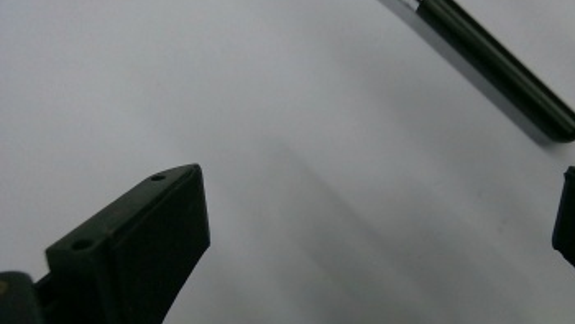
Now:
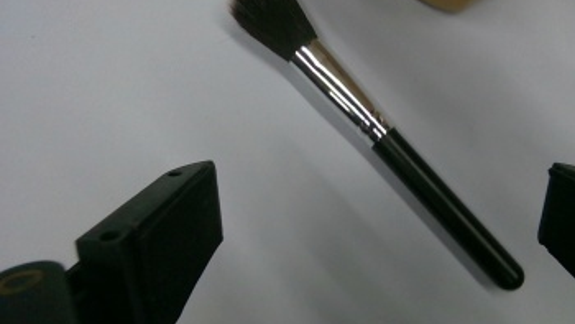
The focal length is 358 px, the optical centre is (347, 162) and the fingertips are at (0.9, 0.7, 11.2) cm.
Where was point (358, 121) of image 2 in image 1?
out of view
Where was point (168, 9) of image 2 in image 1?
out of view
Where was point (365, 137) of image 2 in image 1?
out of view
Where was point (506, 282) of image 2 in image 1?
[564, 131]
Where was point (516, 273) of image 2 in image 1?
out of view
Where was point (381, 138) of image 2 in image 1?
out of view
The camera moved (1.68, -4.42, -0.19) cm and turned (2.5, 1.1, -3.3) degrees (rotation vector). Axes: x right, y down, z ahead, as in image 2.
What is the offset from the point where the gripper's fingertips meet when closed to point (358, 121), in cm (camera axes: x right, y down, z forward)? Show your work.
Same point in image 1: out of view, so can't triangulate
Estimated depth ≈ 14.0 cm
Right of the camera = (x − centre x) × depth ÷ focal length = (358 − 347) × 14.0 ÷ 358 = 0.4 cm
Down from the camera = (y − centre y) × depth ÷ focal length = (121 − 162) × 14.0 ÷ 358 = -1.6 cm
From the fingertips = (right, down, depth) − fingertips = (0.4, -1.6, 14.0) − (0.9, 0.7, 11.2) = (-0.5, -2.3, 2.8) cm
Between the fingers? no
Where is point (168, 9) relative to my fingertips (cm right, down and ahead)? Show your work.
Same point in image 1: out of view, so can't triangulate
Estimated depth ≈ 14.7 cm
Right of the camera = (x − centre x) × depth ÷ focal length = (168 − 347) × 14.7 ÷ 358 = -7.3 cm
Down from the camera = (y − centre y) × depth ÷ focal length = (9 − 162) × 14.7 ÷ 358 = -6.3 cm
From the fingertips = (right, down, depth) − fingertips = (-7.3, -6.3, 14.7) − (0.9, 0.7, 11.2) = (-8.2, -7.0, 3.5) cm
Between the fingers? no
